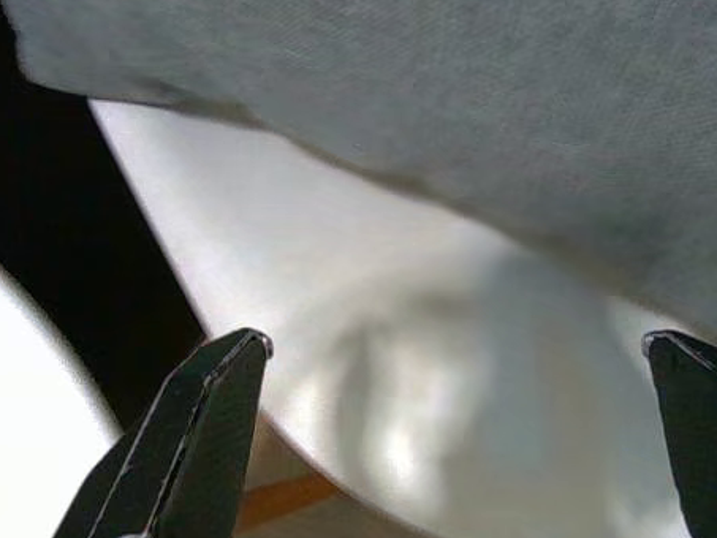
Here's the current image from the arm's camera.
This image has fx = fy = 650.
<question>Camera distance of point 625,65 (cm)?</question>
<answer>13.7 centimeters.</answer>
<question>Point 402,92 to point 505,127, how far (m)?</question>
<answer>0.030 meters.</answer>
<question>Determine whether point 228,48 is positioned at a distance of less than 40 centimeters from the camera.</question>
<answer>Yes.</answer>
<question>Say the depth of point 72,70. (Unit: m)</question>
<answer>0.244 meters.</answer>
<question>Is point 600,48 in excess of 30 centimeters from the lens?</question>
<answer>No.</answer>
